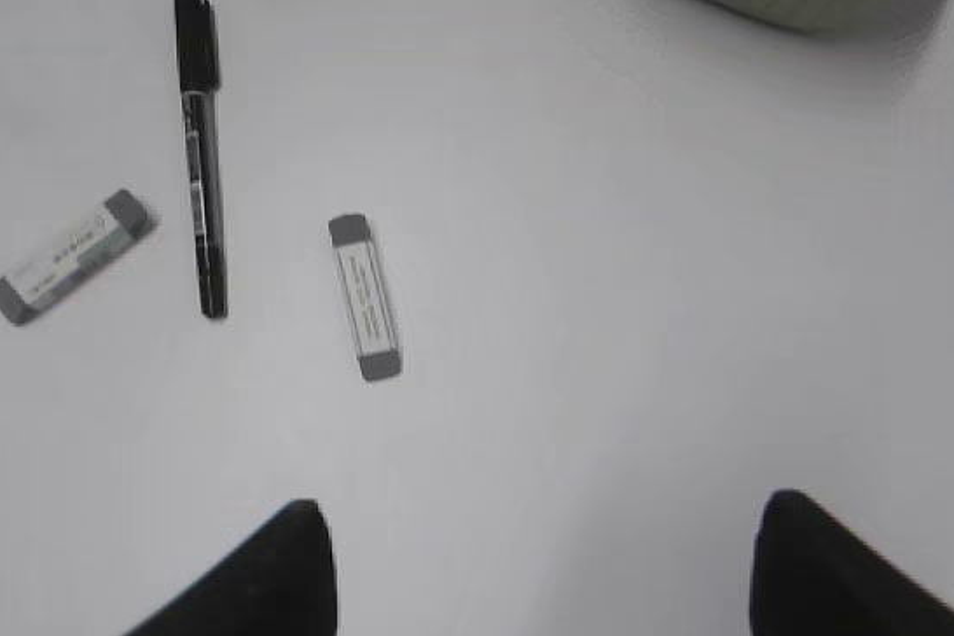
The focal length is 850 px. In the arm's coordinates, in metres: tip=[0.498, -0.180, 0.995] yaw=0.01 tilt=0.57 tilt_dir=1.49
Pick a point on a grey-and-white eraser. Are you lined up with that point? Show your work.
Grey-and-white eraser: at (107, 231)
Where the gripper would land: (507, 529)
Gap right in the picture ≈ -0.151 m
Gap up in the picture ≈ 0.114 m
Picture right, in the arm's axes = (cos(yaw), sin(yaw)) = (cos(0.01), sin(0.01)) = (1.000, 0.010)
Picture up, in the arm's axes = (-sin(yaw), cos(yaw)) = (-0.010, 1.000)
Move = gap right × picture right + gap up × picture up = -0.151 × (1.000, 0.010) + 0.114 × (-0.010, 1.000) = (-0.152, 0.112) m
Goal = tip + move = (0.498, -0.180) + (-0.152, 0.112) = (0.346, -0.068) m
Distance to move = √((-0.152)² + 0.112²) = 0.189 m
Lined up (within 0.02 m)? 0.189 ≥ 0.02, so no
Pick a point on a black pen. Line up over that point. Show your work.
Black pen: at (196, 39)
Where the gripper would land: (507, 529)
Gap right in the picture ≈ -0.125 m
Gap up in the picture ≈ 0.196 m
Picture right, in the arm's axes = (cos(yaw), sin(yaw)) = (cos(0.01), sin(0.01)) = (1.000, 0.010)
Picture up, in the arm's axes = (-sin(yaw), cos(yaw)) = (-0.010, 1.000)
Move = gap right × picture right + gap up × picture up = -0.125 × (1.000, 0.010) + 0.196 × (-0.010, 1.000) = (-0.127, 0.195) m
Goal = tip + move = (0.498, -0.180) + (-0.127, 0.195) = (0.371, 0.015) m
Distance to move = √((-0.127)² + 0.195²) = 0.233 m
Already lined up (within 0.02 m)? 0.233 ≥ 0.02, so no
